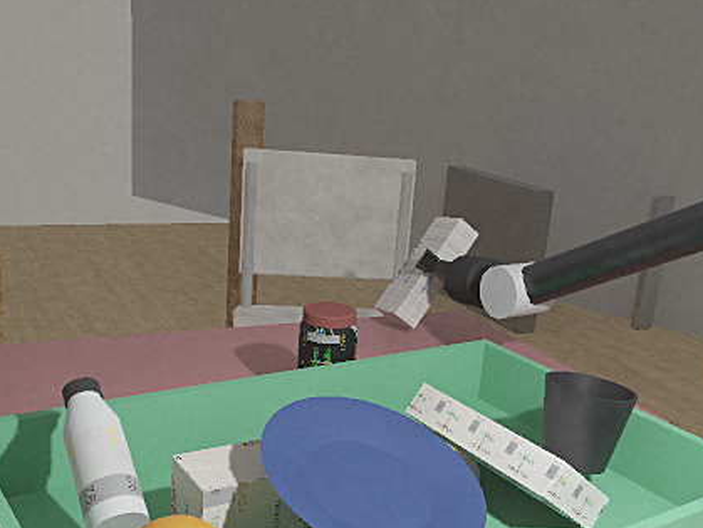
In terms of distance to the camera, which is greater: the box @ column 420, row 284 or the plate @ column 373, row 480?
box
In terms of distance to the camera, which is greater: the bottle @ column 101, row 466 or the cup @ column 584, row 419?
cup
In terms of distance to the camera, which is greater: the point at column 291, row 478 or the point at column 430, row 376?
point at column 430, row 376
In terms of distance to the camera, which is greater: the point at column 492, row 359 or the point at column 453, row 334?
point at column 453, row 334
